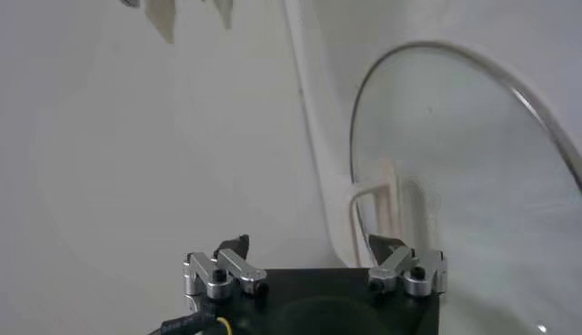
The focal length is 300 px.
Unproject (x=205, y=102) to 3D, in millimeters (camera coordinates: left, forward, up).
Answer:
(166, 562, 128)

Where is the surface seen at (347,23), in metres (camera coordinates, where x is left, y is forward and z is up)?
(-0.059, 0.325, 0.160)

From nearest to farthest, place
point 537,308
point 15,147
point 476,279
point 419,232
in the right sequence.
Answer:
1. point 537,308
2. point 476,279
3. point 419,232
4. point 15,147

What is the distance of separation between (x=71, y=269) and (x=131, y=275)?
0.105m

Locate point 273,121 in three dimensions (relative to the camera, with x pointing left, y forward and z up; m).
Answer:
(0.041, 0.586, 0.095)

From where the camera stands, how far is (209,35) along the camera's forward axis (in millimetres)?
555

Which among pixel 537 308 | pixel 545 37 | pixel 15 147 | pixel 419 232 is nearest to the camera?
pixel 545 37

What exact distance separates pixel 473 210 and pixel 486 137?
0.054 m

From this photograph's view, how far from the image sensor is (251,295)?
0.153 meters

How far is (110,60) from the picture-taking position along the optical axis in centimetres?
52.9

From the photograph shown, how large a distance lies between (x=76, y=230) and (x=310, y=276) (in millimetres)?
555

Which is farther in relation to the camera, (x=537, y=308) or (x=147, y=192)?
(x=147, y=192)

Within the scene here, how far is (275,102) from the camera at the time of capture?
58.4 cm

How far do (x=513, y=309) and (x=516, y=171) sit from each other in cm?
9.2

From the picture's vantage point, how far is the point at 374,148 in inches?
12.97

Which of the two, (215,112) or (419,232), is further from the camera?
(215,112)

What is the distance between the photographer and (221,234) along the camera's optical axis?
0.584 metres

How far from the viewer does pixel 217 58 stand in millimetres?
560

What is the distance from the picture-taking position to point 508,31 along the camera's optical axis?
0.152 metres

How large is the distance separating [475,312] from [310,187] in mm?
403

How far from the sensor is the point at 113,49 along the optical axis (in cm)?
52.8

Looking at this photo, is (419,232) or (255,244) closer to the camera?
(419,232)

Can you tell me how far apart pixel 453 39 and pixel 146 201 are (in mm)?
546
